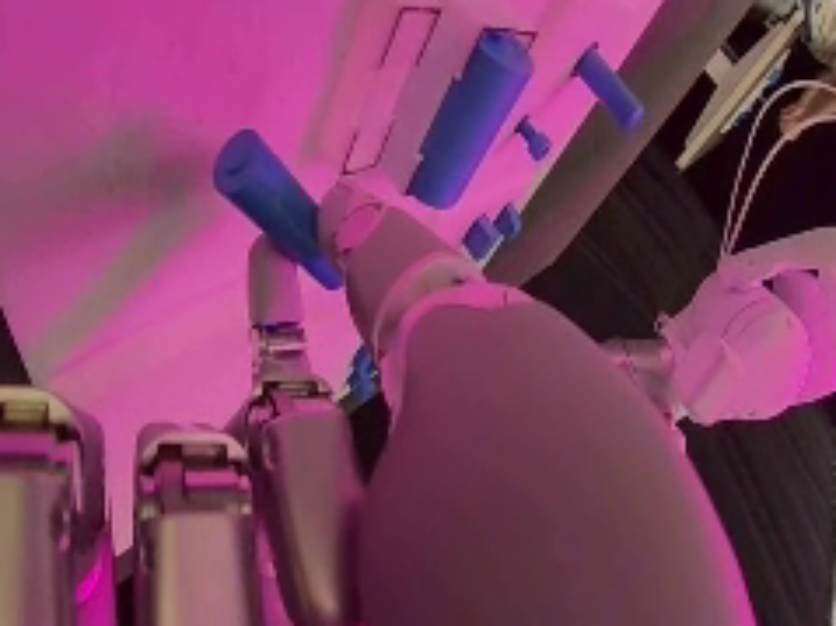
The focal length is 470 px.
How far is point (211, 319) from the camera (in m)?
0.193
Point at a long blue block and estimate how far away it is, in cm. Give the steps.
Position in the image: (473, 117)
Edges: (424, 200), (517, 32)
Size in pixels = sqrt((517 - 424)**2 + (200 - 32)**2) = 192 px
Physical size ~ 6.5 cm
Depth = focal length * physical size / size in pixels = 470 * 6.5 / 192 = 15.9 cm
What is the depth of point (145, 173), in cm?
11.7
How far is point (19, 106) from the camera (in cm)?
7.8
